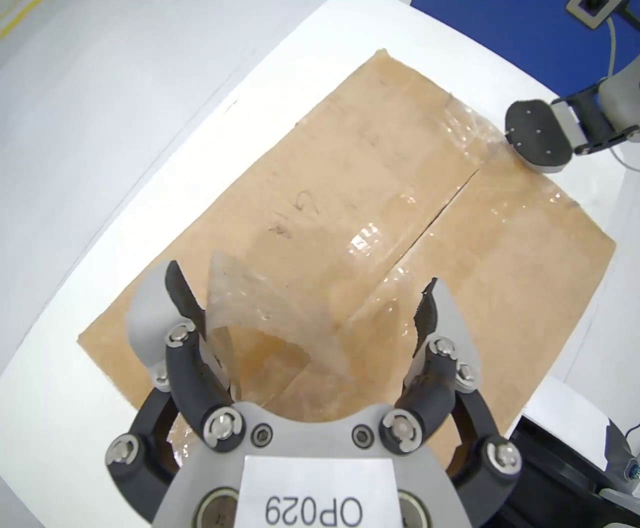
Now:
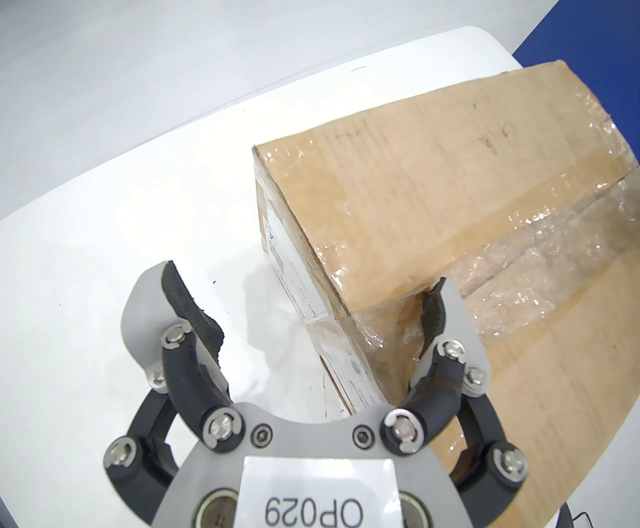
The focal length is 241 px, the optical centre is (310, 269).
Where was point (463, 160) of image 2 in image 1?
[251, 266]
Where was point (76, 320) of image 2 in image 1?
[79, 430]
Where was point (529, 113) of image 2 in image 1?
[327, 163]
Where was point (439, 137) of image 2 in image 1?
[223, 254]
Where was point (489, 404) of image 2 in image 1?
on the gripper
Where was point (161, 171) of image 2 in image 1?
[93, 289]
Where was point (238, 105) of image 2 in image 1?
[133, 200]
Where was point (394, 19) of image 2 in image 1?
out of view
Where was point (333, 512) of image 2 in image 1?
on the gripper
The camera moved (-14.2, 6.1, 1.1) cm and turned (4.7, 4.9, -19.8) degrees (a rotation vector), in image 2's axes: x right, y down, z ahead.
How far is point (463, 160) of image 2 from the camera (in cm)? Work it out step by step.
Match in image 1: (251, 266)
Lens distortion: small
With the camera's turn undone = (251, 266) rotated by (-4.7, -4.9, 19.8) degrees = (230, 262)
Shift in x = 230 - 463 = -233 px
Pixels from centre = 230 - 310 = -80 px
Depth = (focal length · move right - pixels from centre · move ahead) / shift = (241 · (-14.2) - (-80) · 1.1) / (-233) = (-3422.2 - (-88)) / (-233) = -3334.2 / (-233) = 14.3 cm
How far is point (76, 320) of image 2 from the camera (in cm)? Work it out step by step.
Match in image 1: (79, 430)
Lens distortion: too large to triangulate
Estimated depth ≈ 22.7 cm
